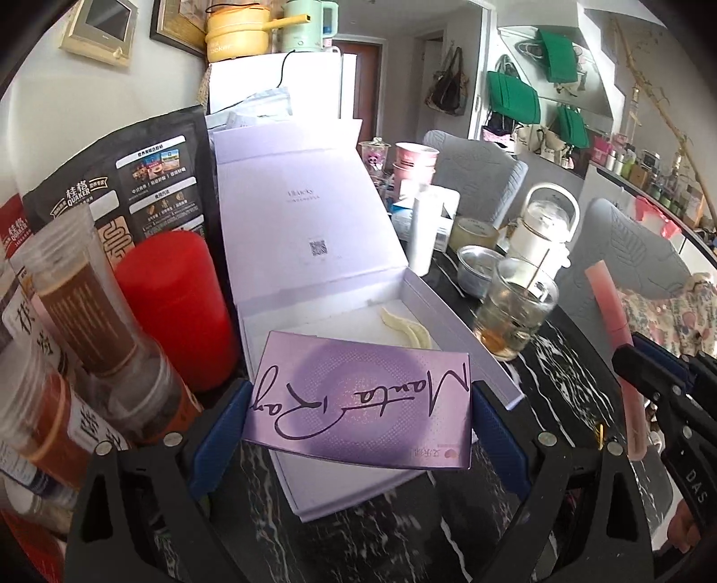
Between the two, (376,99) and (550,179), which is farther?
(376,99)

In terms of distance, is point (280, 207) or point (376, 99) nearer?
point (280, 207)

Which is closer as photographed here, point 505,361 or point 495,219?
point 505,361

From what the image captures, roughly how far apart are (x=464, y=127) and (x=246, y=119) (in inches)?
72.61

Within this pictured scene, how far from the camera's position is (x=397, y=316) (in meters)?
0.334

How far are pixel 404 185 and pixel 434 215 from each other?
0.521 feet

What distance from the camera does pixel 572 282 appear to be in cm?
50.4

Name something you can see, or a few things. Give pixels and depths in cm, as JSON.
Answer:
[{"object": "purple card box", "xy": [359, 403], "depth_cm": 10.0}]

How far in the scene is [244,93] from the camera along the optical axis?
64.8cm

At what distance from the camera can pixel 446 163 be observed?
76.2 centimetres

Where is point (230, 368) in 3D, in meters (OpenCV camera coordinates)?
(-0.137, 0.071, 0.269)

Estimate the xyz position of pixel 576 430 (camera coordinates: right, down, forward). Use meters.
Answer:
(0.270, 0.157, 0.231)

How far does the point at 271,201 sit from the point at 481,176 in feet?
1.935

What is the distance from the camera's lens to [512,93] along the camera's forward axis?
1192 millimetres

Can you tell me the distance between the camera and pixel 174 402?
0.166m

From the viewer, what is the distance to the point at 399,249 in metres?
0.359

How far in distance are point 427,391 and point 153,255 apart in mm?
234

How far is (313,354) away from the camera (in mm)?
111
